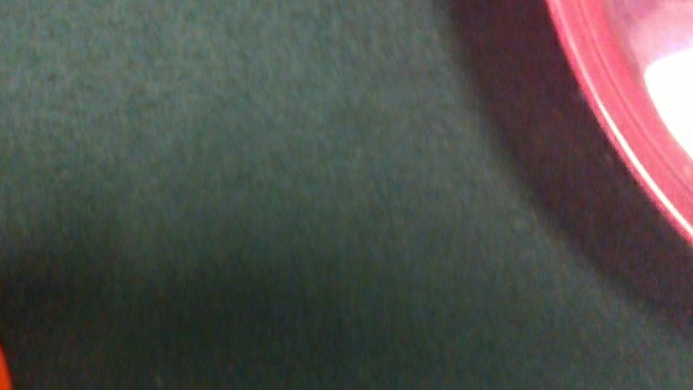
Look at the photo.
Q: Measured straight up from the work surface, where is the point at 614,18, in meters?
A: 0.000
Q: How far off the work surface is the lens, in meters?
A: 0.137
